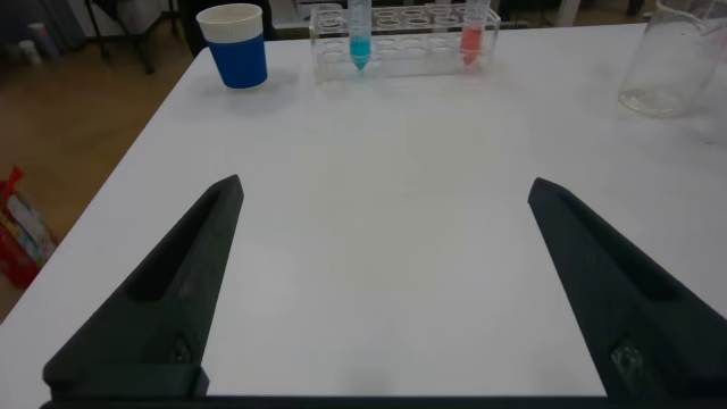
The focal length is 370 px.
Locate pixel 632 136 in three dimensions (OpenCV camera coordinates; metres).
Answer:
(0.292, -0.070, 0.386)

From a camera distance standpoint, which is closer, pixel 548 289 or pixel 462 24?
pixel 548 289

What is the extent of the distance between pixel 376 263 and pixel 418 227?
50mm

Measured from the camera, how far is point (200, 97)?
0.480 m

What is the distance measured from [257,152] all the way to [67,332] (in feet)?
0.718

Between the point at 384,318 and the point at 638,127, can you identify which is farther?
the point at 638,127

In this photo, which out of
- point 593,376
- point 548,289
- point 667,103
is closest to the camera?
point 593,376

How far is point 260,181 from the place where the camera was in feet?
1.161

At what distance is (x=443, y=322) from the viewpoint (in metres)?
0.243

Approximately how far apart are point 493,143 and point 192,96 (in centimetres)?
38.3

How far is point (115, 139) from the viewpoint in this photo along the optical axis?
1.735 metres

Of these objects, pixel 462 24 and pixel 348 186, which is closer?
pixel 348 186

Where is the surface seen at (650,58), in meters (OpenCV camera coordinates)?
(0.306, -0.151, 0.380)

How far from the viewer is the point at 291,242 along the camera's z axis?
0.975 feet

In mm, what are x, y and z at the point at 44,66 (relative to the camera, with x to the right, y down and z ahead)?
(-2071, -906, 2406)

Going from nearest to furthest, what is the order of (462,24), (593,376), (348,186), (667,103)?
(593,376) < (348,186) < (667,103) < (462,24)

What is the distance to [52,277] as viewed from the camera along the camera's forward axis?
279 mm

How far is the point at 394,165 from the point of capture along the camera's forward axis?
0.365m

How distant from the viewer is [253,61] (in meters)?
0.464

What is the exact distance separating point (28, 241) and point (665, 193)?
4.684 feet

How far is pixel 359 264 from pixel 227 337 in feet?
0.343

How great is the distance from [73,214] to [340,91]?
4.536 ft

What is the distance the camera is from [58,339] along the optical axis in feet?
0.794
